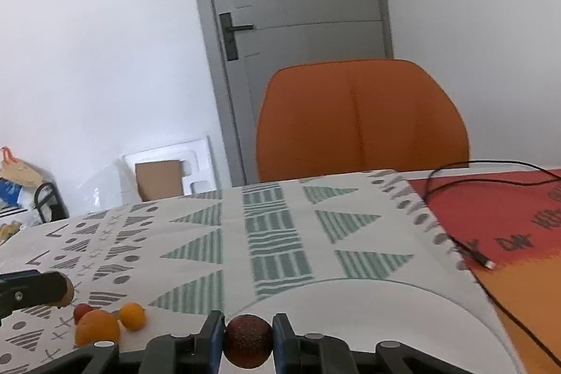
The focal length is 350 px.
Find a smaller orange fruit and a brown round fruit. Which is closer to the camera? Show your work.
Smaller orange fruit: pixel (97, 325), depth ≈ 26.5 cm
Brown round fruit: pixel (247, 346), depth ≈ 11.9 cm
Depths: 11.9 < 26.5
Closer to the camera: brown round fruit
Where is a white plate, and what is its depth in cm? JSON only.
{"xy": [364, 312], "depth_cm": 24.3}
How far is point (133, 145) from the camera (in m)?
1.706
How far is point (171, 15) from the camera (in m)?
1.387
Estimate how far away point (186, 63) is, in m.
1.510
